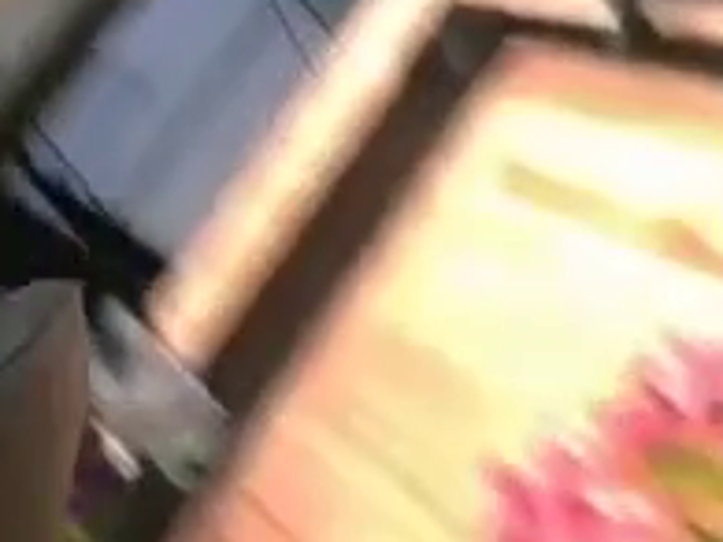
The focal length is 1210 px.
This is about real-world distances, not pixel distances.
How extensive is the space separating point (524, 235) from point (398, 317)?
0.089m

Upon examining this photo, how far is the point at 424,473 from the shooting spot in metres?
0.610

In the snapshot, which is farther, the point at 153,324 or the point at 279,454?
the point at 153,324

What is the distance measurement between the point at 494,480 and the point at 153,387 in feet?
0.838

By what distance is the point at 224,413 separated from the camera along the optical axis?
2.412 ft

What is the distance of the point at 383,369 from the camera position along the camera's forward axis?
0.674 m

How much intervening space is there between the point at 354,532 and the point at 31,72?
0.535 meters

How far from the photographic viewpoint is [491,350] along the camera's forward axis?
622 millimetres

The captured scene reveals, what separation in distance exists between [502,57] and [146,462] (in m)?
0.330

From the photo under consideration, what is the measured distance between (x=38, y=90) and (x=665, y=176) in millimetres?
581

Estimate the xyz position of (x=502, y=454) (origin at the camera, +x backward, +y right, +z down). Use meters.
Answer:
(-0.582, 0.066, 0.085)

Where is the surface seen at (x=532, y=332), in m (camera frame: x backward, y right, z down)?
(-0.611, 0.085, 0.029)

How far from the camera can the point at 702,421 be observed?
513mm

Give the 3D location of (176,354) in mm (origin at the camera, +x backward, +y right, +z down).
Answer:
(-797, -121, 53)

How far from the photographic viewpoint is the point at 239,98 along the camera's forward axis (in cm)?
290.1

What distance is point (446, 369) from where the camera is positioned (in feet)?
2.099

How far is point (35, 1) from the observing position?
1.020 meters

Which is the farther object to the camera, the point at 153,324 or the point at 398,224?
the point at 153,324

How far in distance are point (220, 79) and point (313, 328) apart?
7.681 ft

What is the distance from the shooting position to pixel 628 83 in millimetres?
657
